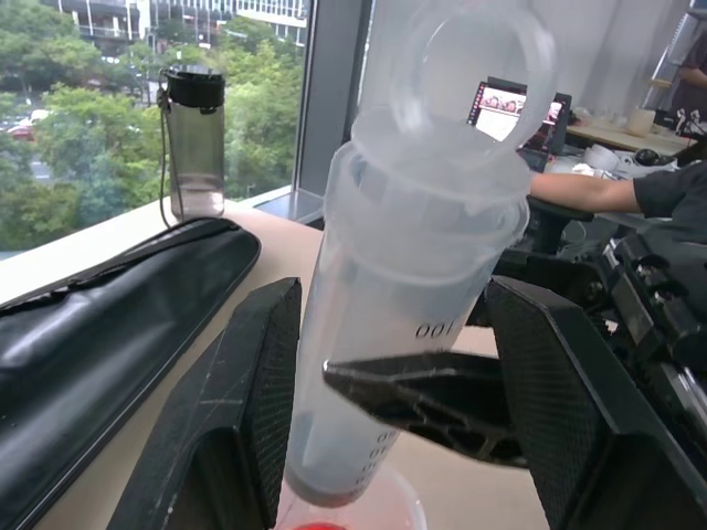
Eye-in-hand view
i need the depth for the syringe barrel @ [387, 332]
No need to be exact. Answer in a sentence. -> The camera is 0.11 m from the syringe barrel @ [387, 332].
Is the surface at [197, 387] or is the surface at [689, 222] the farther one from the camera? Answer in a sentence. -> It would be the surface at [689, 222].
So how far away from us is the surface at [635, 255] in this picture? No need to be exact. Answer in a sentence. -> I'd estimate 0.13 m.
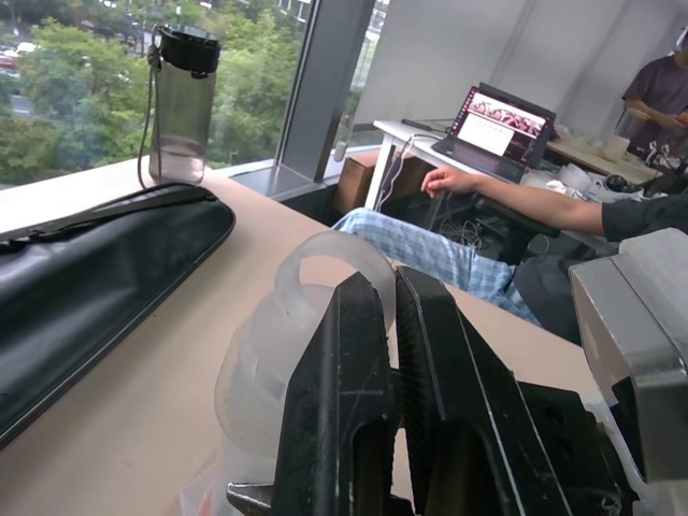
i need the depth for the surface at [128, 214]
No need to be exact. Answer in a sentence. -> The camera is 0.39 m from the surface at [128, 214].
Is the surface at [109, 472] or is the surface at [237, 194] the farther one from the camera? Answer in a sentence. -> It would be the surface at [237, 194].
So how far away from us is the surface at [655, 200] in this picture? No need to be exact. Answer in a sentence. -> I'd estimate 0.92 m.
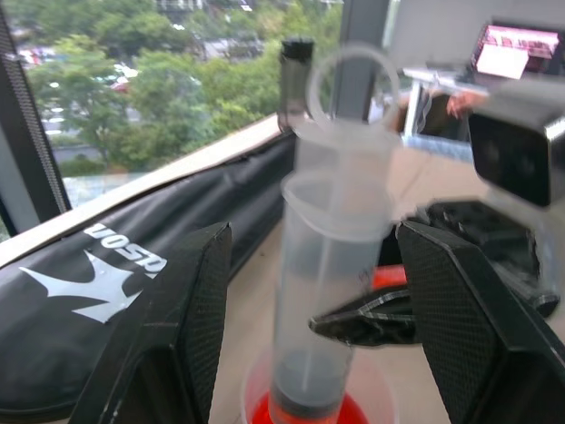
i need the depth for the surface at [218, 216]
No need to be exact. Answer in a sentence. -> The camera is 0.47 m from the surface at [218, 216].
Is the surface at [429, 162] or is the surface at [411, 195] the farther one from the camera? Answer in a sentence. -> It would be the surface at [429, 162].
So how far away from us is the surface at [42, 194] in this picture? No need to be exact. Answer in a sentence. -> I'd estimate 0.69 m.
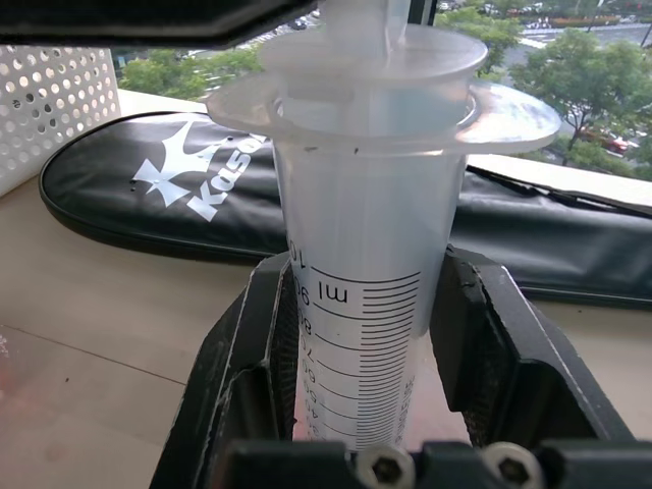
i need the depth for the upright syringe @ [368, 336]
No need to be exact. Answer in a sentence. -> The camera is 0.09 m from the upright syringe @ [368, 336].
Is the surface at [83, 194] or is the surface at [157, 122] the farther one from the camera? Answer in a sentence. -> It would be the surface at [157, 122].
So how far away from us is the surface at [32, 166] in this picture? No need to be exact. Answer in a sentence. -> I'd estimate 0.35 m.
